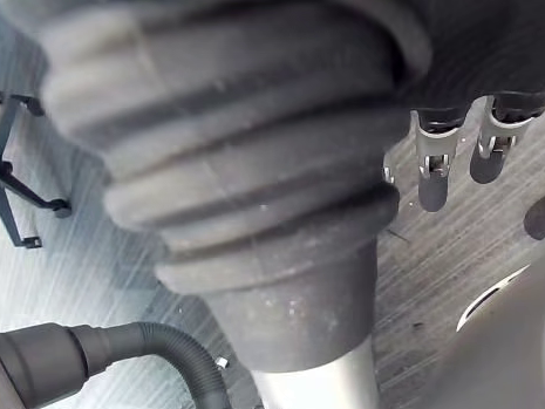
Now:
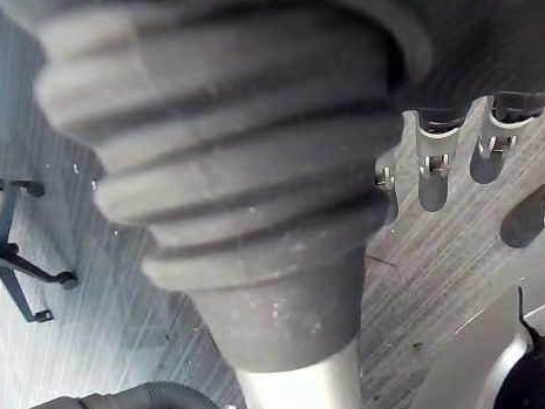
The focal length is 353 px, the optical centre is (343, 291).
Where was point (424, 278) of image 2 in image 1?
[436, 257]
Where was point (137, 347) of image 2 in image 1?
[127, 287]
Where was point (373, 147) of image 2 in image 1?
on the gripper
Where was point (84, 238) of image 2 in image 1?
[83, 166]
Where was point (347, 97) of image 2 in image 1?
on the gripper
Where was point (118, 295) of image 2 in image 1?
[113, 232]
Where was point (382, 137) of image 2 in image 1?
on the gripper
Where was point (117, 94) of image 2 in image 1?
on the gripper
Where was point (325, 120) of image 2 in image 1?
on the gripper
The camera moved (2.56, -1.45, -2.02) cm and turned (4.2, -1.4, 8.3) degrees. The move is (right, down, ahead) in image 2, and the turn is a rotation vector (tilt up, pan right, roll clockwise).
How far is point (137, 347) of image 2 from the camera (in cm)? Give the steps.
Same point in image 1: (127, 287)
Lens distortion: small
Corrected for the turn = (127, 287) rotated by (-4.2, 1.4, -8.3) degrees = (141, 343)
Disparity in x = 141 − 137 = 4 px, too small to triangulate
Depth by eye ≈ 117.5 cm
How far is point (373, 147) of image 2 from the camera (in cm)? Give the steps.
Same point in image 1: it moves with the camera, so can't triangulate
Depth by eye ≈ 5.1 cm
